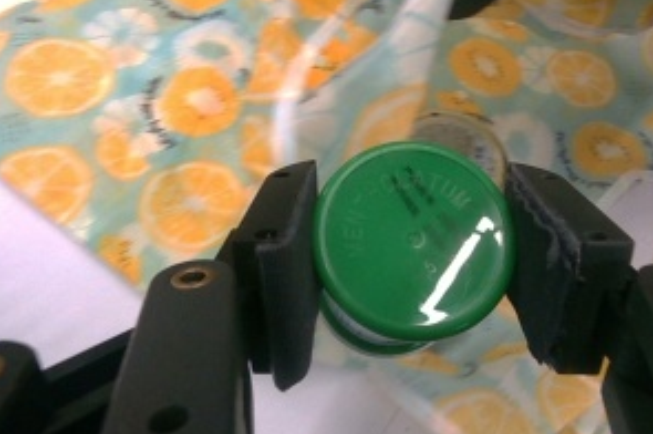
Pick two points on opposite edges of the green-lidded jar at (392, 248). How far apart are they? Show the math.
True size ≈ 3.6 cm
Opposite edges: (315, 248), (512, 248)
Size in pixels = 512 - 315 = 197 px
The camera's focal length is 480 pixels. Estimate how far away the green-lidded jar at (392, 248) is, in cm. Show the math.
Depth = focal length × true size / size in pixels = 480 × 3.6 / 197 = 8.8 cm
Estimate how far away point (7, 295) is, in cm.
22.3
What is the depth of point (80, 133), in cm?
25.0
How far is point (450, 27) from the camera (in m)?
0.323
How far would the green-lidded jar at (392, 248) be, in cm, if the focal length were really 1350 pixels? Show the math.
Depth = focal length × true size / size in pixels = 1350 × 3.6 / 197 = 24.7 cm
